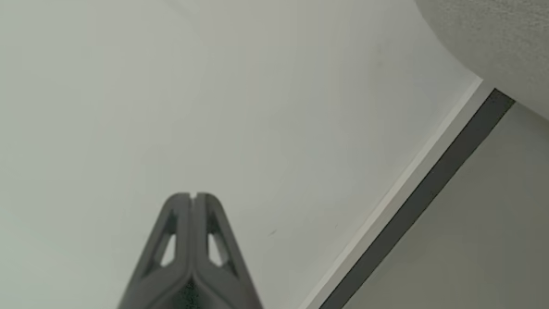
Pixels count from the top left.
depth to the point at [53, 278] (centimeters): 64
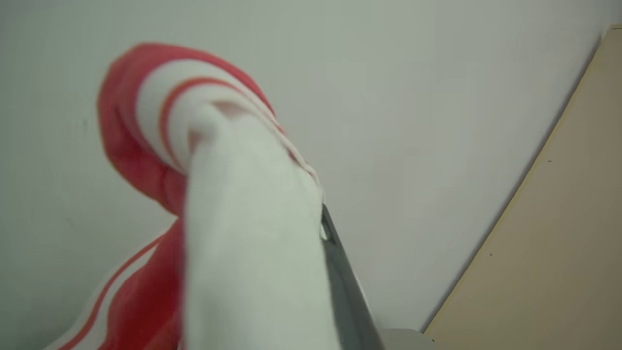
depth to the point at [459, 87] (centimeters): 53
